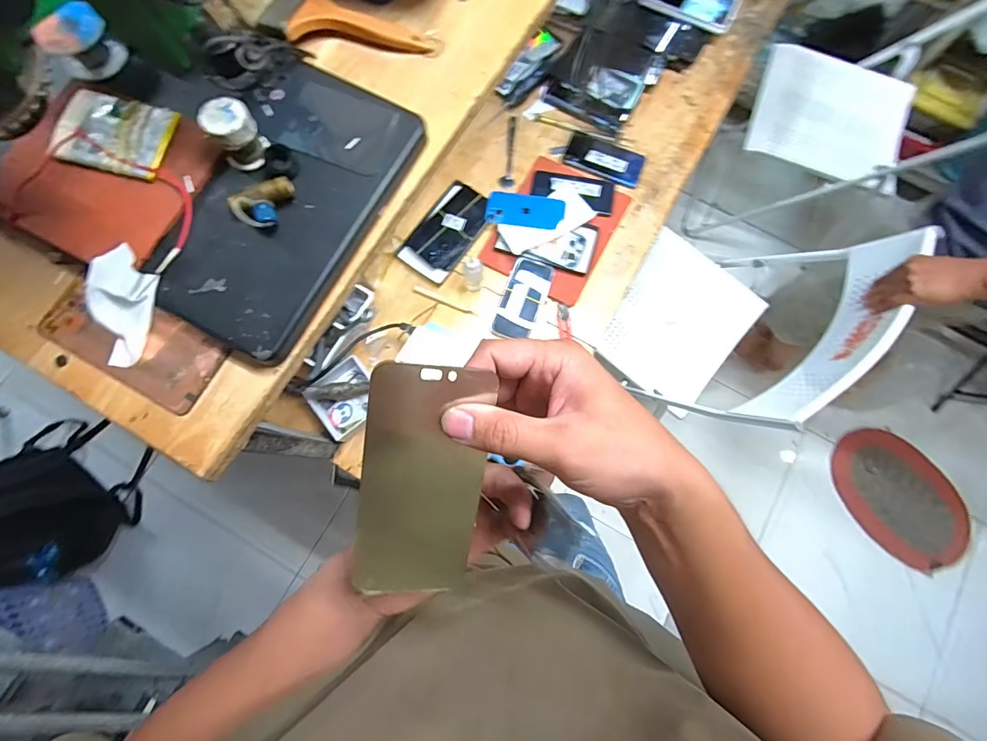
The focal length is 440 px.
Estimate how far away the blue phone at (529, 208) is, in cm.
82.7
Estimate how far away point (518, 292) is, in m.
0.801
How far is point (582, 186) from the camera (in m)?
0.834
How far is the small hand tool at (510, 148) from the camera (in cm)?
87.3
